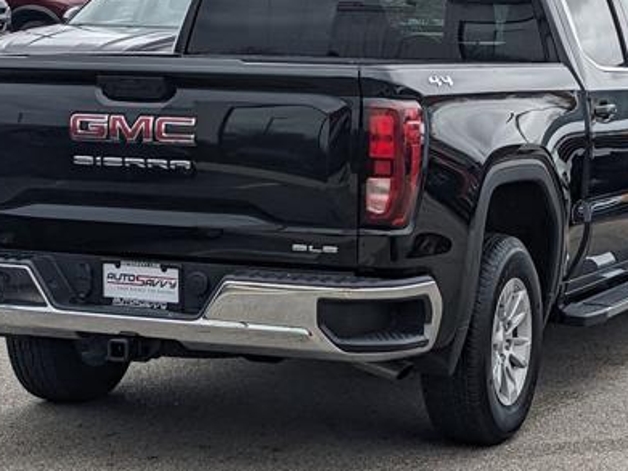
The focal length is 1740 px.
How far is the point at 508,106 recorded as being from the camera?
21.4 ft

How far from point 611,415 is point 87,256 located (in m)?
2.32

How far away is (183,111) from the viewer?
233 inches

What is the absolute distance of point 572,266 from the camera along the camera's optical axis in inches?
289

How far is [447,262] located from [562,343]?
9.23 ft

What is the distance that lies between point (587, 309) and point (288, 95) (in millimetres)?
2171

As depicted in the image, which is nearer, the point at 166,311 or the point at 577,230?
the point at 166,311

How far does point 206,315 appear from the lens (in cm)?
592

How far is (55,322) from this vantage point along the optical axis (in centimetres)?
615

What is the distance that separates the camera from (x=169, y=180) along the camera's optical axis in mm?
5986

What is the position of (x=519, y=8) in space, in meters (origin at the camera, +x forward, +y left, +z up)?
(7.35, -0.87, 0.96)

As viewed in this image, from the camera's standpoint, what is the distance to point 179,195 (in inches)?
236

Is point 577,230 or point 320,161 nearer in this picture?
point 320,161

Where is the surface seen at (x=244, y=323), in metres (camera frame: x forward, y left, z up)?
(5.84, 0.23, -0.30)

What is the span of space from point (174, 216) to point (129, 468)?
983 millimetres

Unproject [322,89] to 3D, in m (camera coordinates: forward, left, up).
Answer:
(5.76, -0.03, 0.48)

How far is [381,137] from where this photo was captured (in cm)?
571

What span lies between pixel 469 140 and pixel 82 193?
4.51ft

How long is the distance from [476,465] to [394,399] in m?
1.09

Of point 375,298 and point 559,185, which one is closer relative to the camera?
point 375,298

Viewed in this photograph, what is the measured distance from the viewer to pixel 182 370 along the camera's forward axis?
7985 millimetres
